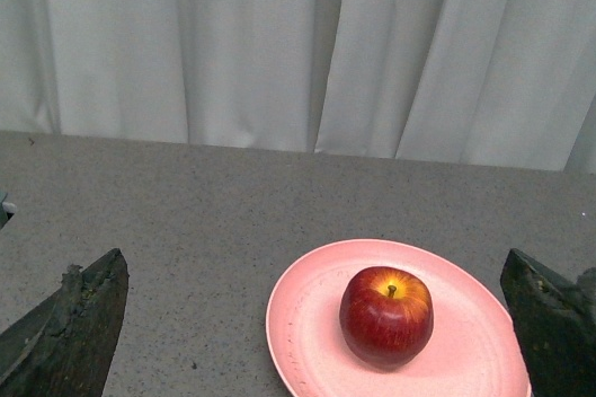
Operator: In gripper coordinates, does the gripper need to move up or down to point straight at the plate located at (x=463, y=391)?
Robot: down
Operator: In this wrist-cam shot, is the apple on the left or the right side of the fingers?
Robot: right
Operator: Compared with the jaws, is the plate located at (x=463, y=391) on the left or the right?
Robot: right
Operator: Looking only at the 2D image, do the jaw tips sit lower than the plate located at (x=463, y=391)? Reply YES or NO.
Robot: NO
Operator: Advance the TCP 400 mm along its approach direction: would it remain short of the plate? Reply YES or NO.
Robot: NO
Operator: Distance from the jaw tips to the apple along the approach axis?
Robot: about 180 mm
